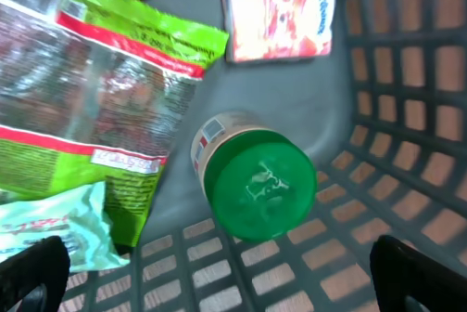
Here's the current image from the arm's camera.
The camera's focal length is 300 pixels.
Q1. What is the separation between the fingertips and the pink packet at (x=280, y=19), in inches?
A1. 6.7

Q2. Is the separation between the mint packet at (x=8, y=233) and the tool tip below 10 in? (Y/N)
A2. Y

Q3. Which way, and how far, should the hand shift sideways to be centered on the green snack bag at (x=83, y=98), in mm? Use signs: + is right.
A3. -82

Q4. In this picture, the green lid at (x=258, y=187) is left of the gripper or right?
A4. right

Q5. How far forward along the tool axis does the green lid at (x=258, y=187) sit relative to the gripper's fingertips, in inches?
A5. 2.9

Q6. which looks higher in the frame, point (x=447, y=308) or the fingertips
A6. the fingertips

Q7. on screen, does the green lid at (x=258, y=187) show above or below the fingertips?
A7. above

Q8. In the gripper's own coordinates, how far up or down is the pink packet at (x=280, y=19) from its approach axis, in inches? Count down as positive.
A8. -2.3

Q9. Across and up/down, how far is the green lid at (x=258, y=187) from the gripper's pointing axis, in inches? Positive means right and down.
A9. (0.8, 1.0)

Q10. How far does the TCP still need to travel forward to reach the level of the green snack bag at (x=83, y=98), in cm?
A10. 10.1

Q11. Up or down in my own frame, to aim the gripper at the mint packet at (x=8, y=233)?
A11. down

